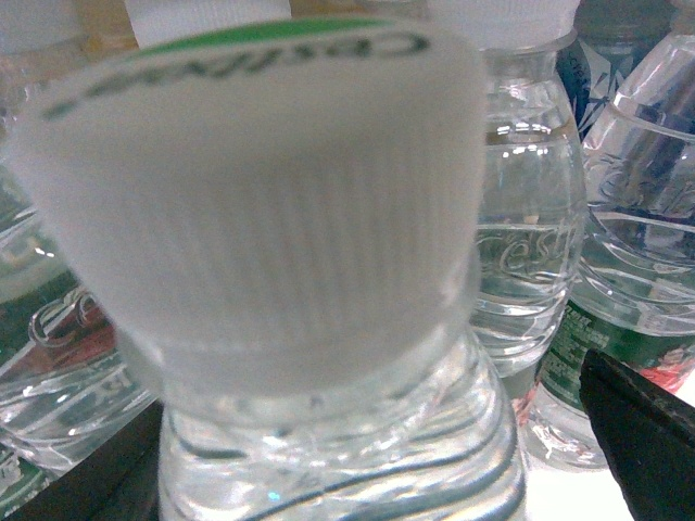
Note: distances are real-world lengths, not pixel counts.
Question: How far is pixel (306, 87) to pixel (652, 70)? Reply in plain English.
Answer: Pixel (652, 70) lies at a distance from pixel (306, 87) of about 3.9 in.

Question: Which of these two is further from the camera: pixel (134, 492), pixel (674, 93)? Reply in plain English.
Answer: In terms of distance to the camera, between pixel (134, 492) and pixel (674, 93) the larger belongs to pixel (674, 93).

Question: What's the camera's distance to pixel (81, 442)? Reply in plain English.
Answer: The distance between the camera and pixel (81, 442) comes out to 4.8 in.

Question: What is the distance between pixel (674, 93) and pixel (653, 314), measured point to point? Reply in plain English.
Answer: The distance from pixel (674, 93) to pixel (653, 314) is 2.7 in.

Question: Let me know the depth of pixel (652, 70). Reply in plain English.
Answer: The depth of pixel (652, 70) is 4.7 in.

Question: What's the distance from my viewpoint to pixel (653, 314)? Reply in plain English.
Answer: Along the camera's viewing axis, pixel (653, 314) is 5.6 in out.

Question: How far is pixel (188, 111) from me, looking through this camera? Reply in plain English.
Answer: Pixel (188, 111) lies at roughly 5.3 in from the camera.

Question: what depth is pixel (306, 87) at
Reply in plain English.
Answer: Measured from the camera, pixel (306, 87) is 5.2 in away.

